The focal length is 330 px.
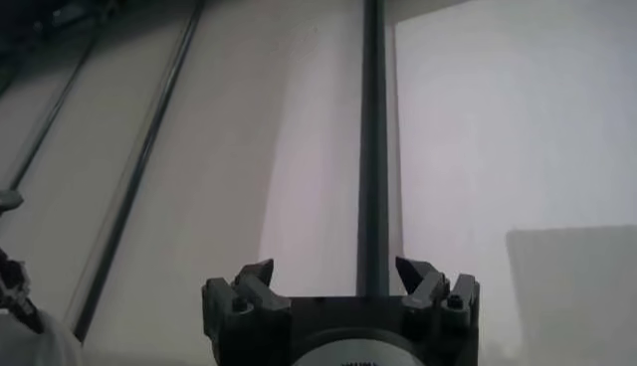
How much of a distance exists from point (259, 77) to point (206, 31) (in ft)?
2.293

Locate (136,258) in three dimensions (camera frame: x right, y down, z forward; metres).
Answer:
(-0.789, 0.297, 1.396)

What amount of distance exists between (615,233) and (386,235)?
24.10 inches

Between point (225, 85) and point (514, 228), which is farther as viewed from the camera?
point (225, 85)

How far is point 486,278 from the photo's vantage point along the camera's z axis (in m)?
0.932

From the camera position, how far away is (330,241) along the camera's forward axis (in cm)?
112.8

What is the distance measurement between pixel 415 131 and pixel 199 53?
1.417m

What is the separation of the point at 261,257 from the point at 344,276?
0.322 meters

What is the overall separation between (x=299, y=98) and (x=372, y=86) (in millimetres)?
333

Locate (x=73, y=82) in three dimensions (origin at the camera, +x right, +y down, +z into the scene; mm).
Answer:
(-1866, -803, 2443)

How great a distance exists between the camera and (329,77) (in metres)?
1.455

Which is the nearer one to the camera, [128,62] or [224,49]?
[224,49]

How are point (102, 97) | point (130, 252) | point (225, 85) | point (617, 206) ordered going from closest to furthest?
point (617, 206), point (130, 252), point (225, 85), point (102, 97)

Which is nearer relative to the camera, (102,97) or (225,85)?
(225,85)

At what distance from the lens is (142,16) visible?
2486mm

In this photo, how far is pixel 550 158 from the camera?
1009 mm

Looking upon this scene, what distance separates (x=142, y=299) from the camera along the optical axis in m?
1.286

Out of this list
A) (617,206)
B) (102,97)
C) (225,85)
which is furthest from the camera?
(102,97)

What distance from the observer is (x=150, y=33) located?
2.302 m

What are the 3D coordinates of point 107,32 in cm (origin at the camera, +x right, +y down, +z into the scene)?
(-171.5, -125.9, 261.2)

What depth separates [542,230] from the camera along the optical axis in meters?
0.934

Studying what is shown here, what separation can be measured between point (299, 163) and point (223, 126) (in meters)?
0.499

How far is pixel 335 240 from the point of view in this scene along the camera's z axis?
3.687 ft
